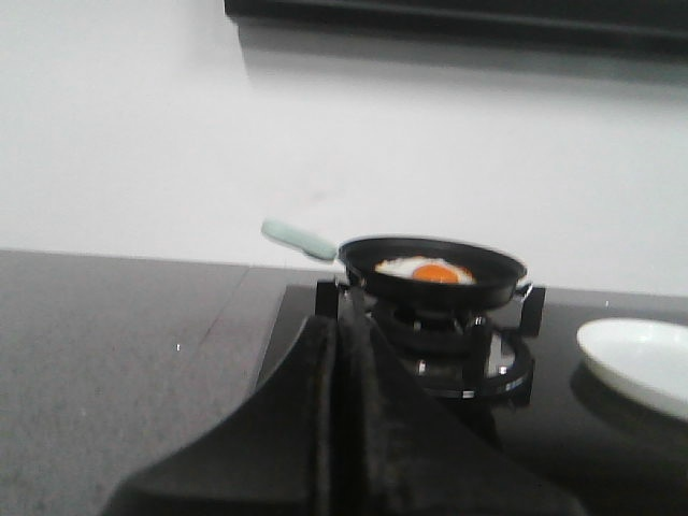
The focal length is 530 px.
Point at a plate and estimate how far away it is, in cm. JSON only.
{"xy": [636, 355], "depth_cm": 50.5}
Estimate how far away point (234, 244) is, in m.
0.76
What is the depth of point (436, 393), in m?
0.41
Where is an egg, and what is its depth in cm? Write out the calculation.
Pixel: (412, 268)
Edge pixels: (380, 263), (472, 274)
Size in the image = √((472 - 380)² + (274 - 263)²) = 93 px
Actual size ≈ 8.5 cm
Distance = focal length · actual size / size in the image = 530 · 8.5 / 93 = 48.4 cm
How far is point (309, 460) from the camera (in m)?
0.06
